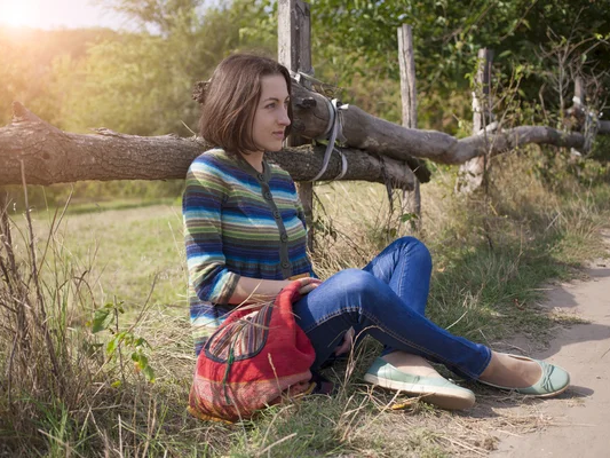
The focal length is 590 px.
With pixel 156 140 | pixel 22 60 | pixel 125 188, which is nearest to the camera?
pixel 156 140

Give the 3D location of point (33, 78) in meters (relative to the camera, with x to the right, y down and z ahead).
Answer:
(-7.19, -3.99, 15.91)

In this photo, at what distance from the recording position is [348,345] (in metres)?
2.61

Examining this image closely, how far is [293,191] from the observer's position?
271 centimetres

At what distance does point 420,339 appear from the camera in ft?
7.33

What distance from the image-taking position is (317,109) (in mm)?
3468

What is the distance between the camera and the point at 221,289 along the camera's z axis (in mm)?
2180

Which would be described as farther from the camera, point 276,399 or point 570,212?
point 570,212

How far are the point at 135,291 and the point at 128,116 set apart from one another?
18.1m

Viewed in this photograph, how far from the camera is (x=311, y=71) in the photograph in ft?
12.3

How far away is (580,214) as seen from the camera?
5.31 metres

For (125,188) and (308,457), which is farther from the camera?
(125,188)

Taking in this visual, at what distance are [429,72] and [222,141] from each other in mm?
8299

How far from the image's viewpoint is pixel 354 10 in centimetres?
1001

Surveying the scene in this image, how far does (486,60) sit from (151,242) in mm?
5809

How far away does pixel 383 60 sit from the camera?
1034cm

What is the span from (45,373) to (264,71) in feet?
4.59

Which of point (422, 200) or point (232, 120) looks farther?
point (422, 200)

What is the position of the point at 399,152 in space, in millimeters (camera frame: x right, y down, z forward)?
(731, -586, 4550)

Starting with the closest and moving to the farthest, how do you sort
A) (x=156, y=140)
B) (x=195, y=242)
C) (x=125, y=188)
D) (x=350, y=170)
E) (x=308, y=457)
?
(x=308, y=457) < (x=195, y=242) < (x=156, y=140) < (x=350, y=170) < (x=125, y=188)

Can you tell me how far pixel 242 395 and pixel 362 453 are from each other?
1.50 feet

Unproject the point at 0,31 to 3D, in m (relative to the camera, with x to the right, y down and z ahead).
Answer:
(-7.95, -5.16, 15.70)

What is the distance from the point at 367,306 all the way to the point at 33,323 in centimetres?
112
